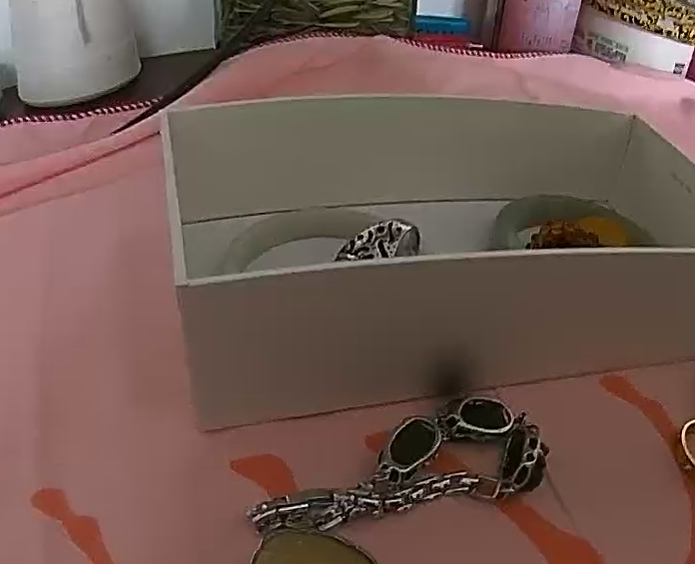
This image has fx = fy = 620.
- closer to camera: the spot at (296,283) or the spot at (240,109)?
- the spot at (296,283)
- Taking depth into account, what's the distance between the spot at (240,109) and the spot at (327,349)?
- 0.095 m
- Kindly provide the distance between the spot at (295,81) and the spot at (296,283).
- 0.204 m
- Distance of the spot at (164,342) from the lens?
- 0.169 m
